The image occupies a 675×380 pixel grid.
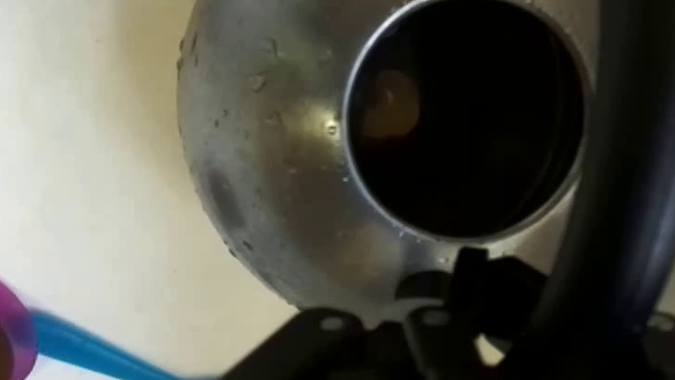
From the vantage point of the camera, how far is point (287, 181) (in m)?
0.203

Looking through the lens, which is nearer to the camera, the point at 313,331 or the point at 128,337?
the point at 313,331

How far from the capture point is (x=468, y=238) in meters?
0.199

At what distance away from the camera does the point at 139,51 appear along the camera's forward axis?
0.317 meters

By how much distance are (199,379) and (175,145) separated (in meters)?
0.134

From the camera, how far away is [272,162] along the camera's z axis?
0.666 feet

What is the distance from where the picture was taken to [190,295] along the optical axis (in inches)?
14.22

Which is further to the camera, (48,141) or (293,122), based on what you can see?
(48,141)

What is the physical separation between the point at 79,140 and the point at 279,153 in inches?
6.44

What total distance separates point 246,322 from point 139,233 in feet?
0.245

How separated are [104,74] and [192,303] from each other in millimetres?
126

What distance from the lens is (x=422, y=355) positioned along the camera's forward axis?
10.9 centimetres

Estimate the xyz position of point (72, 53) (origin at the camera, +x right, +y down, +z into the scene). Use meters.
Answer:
(-0.119, -0.061, 0.314)

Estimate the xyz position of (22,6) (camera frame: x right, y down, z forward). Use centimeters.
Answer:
(-13.6, -8.0, 30.4)

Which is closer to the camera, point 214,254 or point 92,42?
point 92,42

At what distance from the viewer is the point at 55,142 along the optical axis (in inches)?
12.83

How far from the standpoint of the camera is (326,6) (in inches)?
7.73
